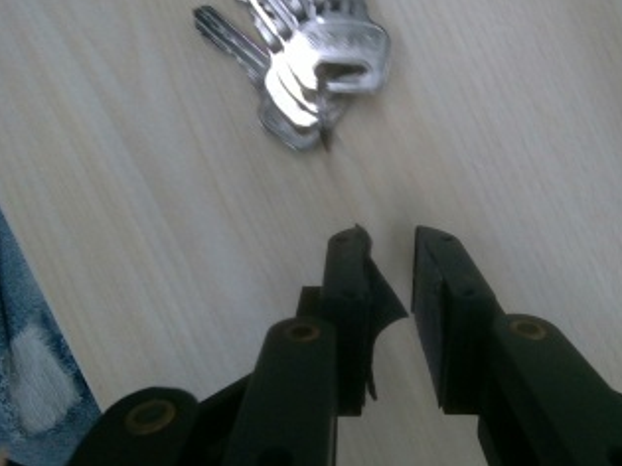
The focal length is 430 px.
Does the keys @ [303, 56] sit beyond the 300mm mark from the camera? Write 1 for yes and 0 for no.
0

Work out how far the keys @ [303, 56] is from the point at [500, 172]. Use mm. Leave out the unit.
66

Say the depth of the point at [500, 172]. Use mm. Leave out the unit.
120

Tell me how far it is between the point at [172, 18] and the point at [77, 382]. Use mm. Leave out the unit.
174

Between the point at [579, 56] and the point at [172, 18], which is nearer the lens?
point at [579, 56]

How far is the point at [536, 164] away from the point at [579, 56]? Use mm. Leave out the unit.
31

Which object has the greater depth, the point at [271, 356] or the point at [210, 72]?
point at [210, 72]

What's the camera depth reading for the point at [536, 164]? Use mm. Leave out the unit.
118

